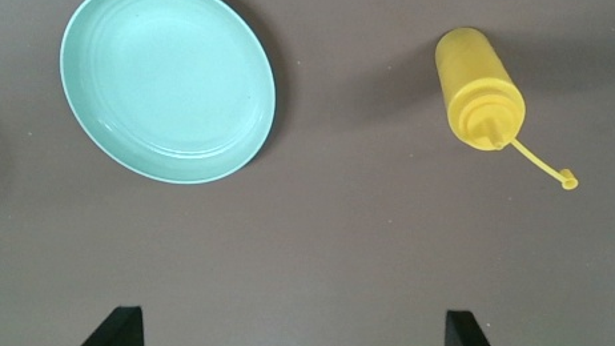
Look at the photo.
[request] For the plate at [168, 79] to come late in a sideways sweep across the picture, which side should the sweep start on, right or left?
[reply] right
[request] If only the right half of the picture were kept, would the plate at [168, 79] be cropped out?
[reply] yes
